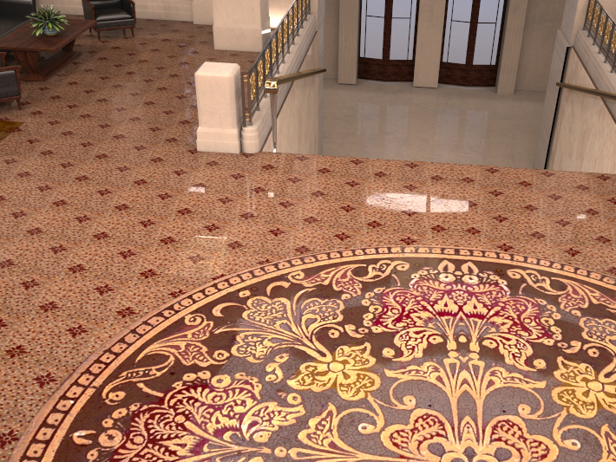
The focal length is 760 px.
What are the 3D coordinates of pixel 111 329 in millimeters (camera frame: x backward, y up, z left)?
(-5395, -695, 1368)

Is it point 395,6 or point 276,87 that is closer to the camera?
point 276,87

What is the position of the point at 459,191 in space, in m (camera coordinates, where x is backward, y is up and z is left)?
(-7.41, 0.38, -1.47)

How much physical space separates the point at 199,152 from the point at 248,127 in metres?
0.57

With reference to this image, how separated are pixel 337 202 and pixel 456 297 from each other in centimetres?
183

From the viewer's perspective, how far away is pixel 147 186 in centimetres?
746

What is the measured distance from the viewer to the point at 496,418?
180 inches

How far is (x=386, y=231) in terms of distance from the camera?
6.70m

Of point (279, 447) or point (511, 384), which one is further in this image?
point (511, 384)

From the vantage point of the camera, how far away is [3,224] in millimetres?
6760

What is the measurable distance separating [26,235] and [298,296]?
8.04ft

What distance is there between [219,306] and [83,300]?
3.28 feet

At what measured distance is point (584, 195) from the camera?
7.37m

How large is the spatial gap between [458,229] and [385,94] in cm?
1297

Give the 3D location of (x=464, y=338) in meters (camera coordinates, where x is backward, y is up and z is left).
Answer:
(-5.31, -0.76, -1.11)

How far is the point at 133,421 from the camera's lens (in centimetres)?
457

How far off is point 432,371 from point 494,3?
15740mm

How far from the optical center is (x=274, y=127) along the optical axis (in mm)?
8059

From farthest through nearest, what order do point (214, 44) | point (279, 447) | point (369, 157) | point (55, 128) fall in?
point (369, 157)
point (214, 44)
point (55, 128)
point (279, 447)

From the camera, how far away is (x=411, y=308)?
18.5ft

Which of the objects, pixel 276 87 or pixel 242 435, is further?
pixel 276 87

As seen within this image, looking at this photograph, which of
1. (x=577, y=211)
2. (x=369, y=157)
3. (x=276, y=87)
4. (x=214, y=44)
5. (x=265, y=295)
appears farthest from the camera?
(x=369, y=157)

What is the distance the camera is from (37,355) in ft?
16.9
